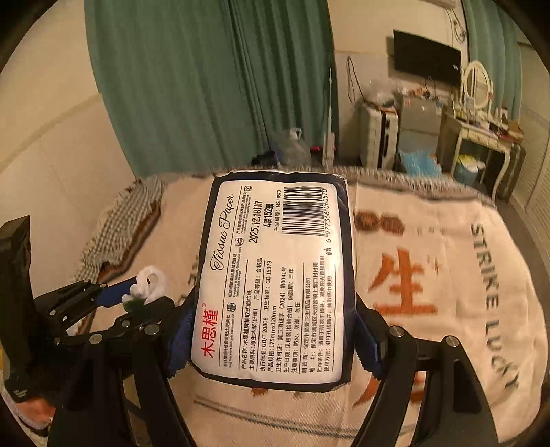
depth at the spot at pixel (312, 130)	2.047 meters
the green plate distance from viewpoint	not in frame
farthest of the spot at pixel (444, 220) and the spot at pixel (289, 183)	the spot at pixel (444, 220)
